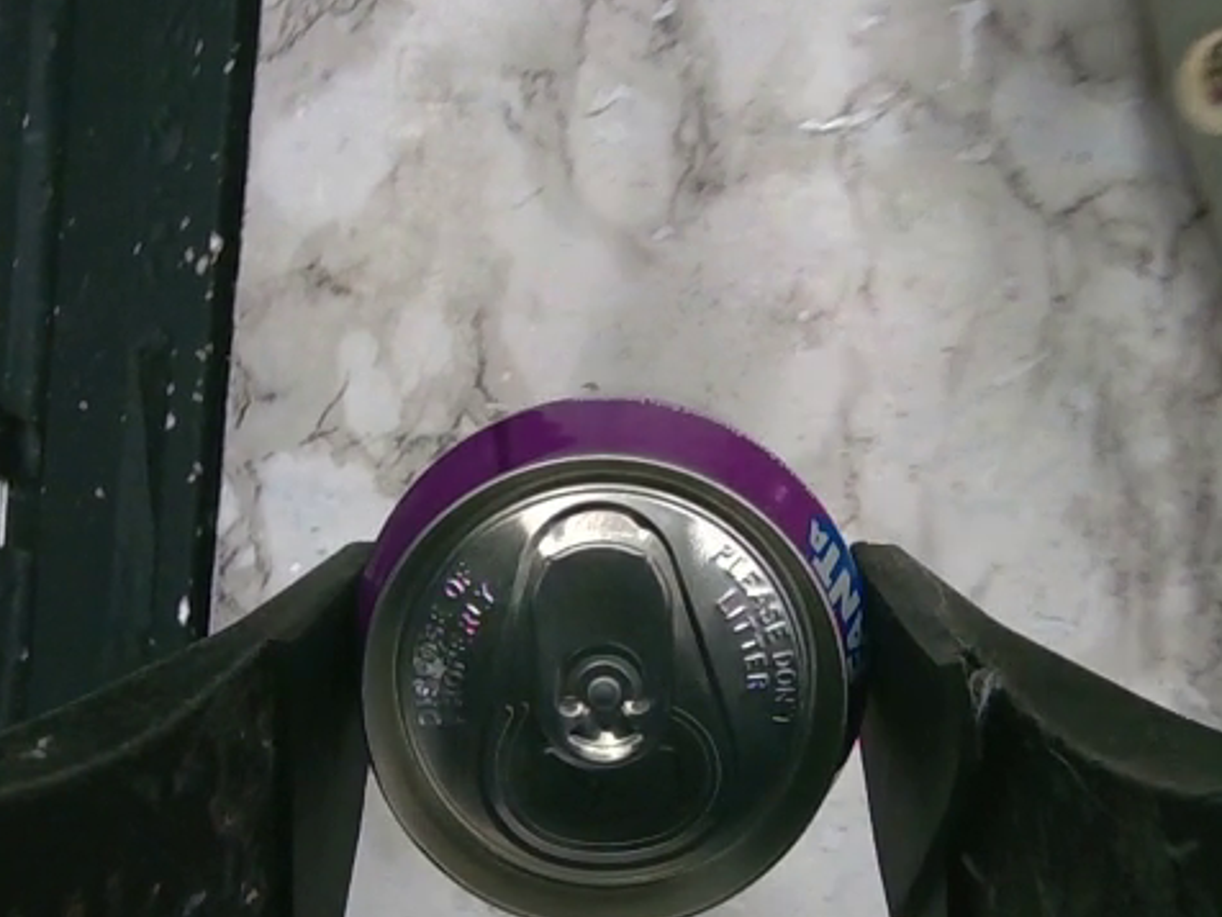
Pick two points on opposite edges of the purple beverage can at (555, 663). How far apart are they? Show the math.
True span: about 5.8 cm
Opposite edges: (365, 663), (861, 663)
Span in the image = 861 - 365 = 496 px
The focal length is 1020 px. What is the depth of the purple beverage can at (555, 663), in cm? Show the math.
Distance from the camera = focal length * true span / span in the image = 1020 * 5.8 / 496 = 11.9 cm
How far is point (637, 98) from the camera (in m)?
0.251
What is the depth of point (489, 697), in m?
0.115
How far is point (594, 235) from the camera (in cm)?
25.2
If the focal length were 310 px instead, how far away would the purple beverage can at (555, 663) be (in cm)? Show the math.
Distance from the camera = focal length * true span / span in the image = 310 * 5.8 / 496 = 3.6 cm
